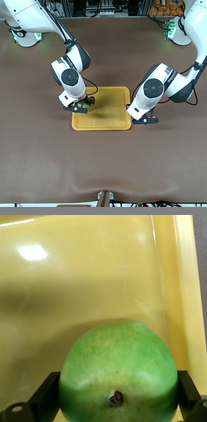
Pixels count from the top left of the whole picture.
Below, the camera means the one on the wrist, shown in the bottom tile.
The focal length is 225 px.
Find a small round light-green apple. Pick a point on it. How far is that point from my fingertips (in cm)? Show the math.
Where the fingertips would meet: at (119, 377), depth ≈ 16.4 cm
Small round light-green apple: at (116, 385), depth ≈ 12.2 cm
Ahead = object depth − fingertip depth = 12.2 − 16.4 = -4.2 cm
Right of the fingertips ≈ 0.1 cm
Down from the fingertips ≈ -1.1 cm
Total distance = √(ahead² + right² + down²) = √((-4.2)² + 0.1² + (-1.1)²) = 4.3 cm
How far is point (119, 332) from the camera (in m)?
0.141
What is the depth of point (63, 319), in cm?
19.2
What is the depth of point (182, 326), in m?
0.169
